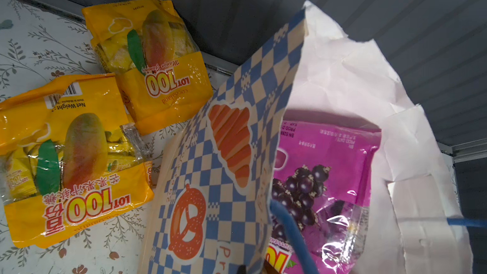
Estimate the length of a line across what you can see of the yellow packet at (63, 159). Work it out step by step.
Real span: about 16.0 cm
Edge pixels: (34, 90), (91, 225)
Apparent span = sqrt((91 - 34)^2 + (225 - 90)^2) = 147 px
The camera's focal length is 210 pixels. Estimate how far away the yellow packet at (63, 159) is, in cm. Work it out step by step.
Distance from the camera = focal length * real span / apparent span = 210 * 16.0 / 147 = 22.9 cm
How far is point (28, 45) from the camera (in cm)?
30.0
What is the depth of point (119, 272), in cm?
27.9
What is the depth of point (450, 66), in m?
0.38
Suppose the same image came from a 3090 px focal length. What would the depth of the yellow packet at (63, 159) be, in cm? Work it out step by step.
Distance from the camera = focal length * real span / apparent span = 3090 * 16.0 / 147 = 336.3 cm
